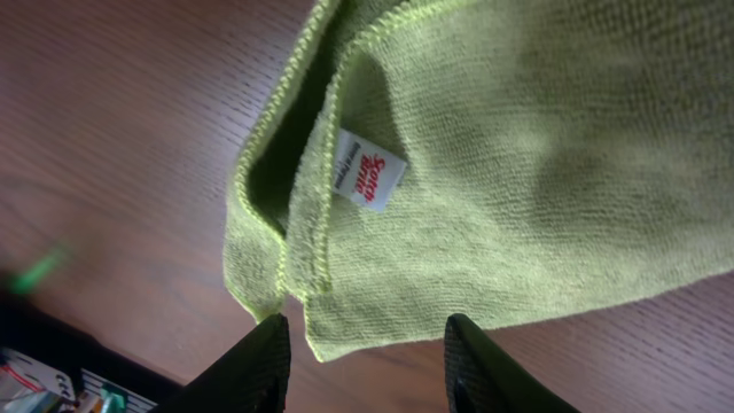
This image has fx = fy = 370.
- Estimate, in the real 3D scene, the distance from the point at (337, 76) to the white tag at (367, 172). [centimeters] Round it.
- Somewhere around 4 centimeters.
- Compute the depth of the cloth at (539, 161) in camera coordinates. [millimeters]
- 114 millimeters, roughly.
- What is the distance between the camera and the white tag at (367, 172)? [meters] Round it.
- About 0.14 meters from the camera.
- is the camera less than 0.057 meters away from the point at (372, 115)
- no
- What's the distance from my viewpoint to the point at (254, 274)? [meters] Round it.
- Somewhere near 0.16 meters.
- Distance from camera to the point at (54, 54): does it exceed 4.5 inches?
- yes
